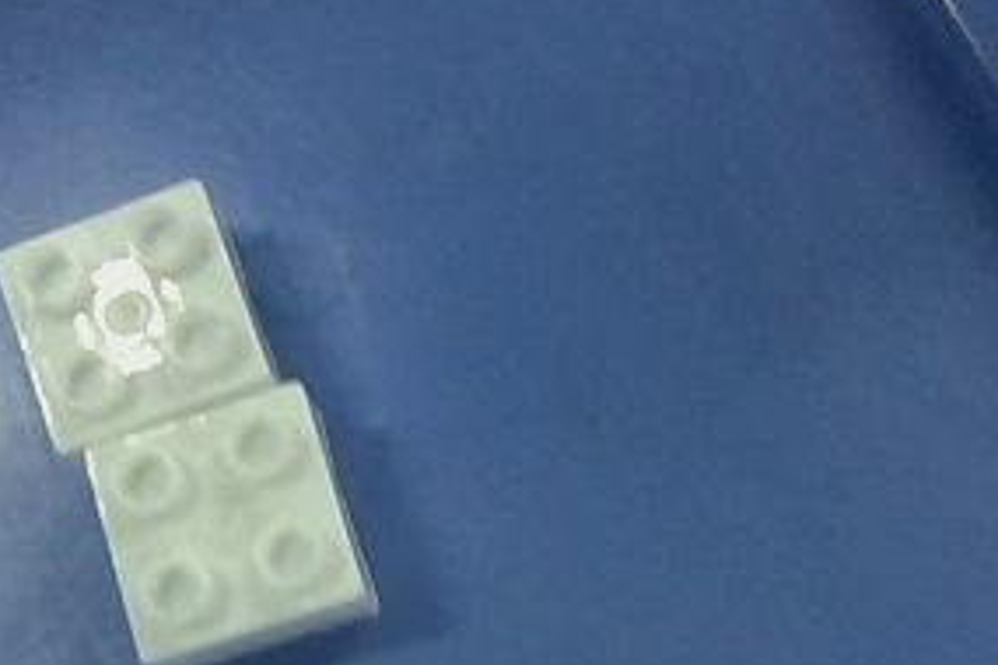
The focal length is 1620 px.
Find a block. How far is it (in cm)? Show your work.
Position in the image: (222, 512)
Opposite edges: (190, 417), (264, 647)
Span in the image = √((264 − 190)² + (647 − 417)²) = 242 px
Actual span ≈ 3.4 cm
Distance from the camera = focal length × actual span ÷ span in the image = 1620 × 3.4 ÷ 242 = 22.8 cm
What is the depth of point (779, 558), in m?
0.235
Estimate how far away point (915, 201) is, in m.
0.245
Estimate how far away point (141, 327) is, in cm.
23.1
